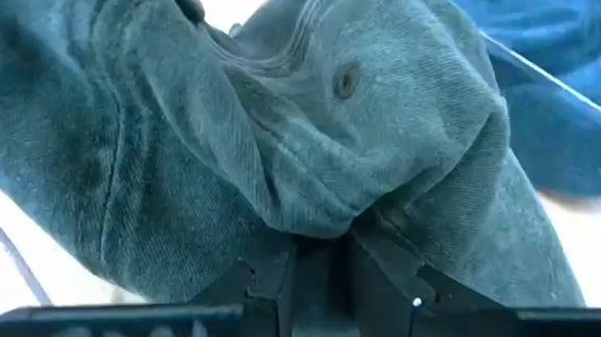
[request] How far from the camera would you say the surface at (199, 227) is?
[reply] Its depth is about 0.092 metres.
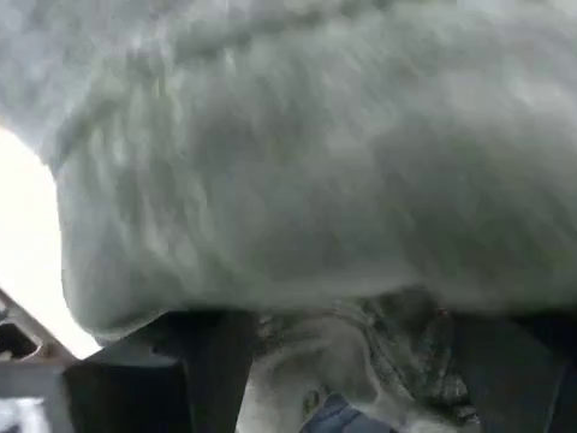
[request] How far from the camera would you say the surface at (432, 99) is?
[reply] Its depth is about 0.062 metres.
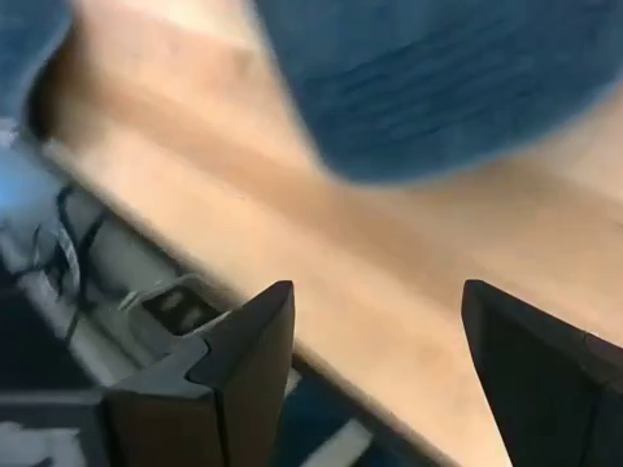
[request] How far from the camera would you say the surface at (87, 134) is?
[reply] Its depth is about 0.334 metres.
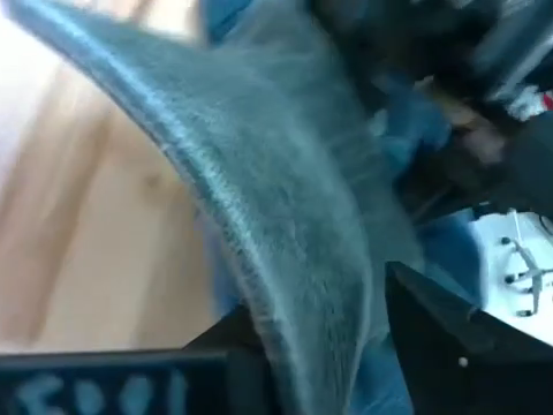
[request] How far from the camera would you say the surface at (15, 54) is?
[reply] Its depth is about 0.162 metres.
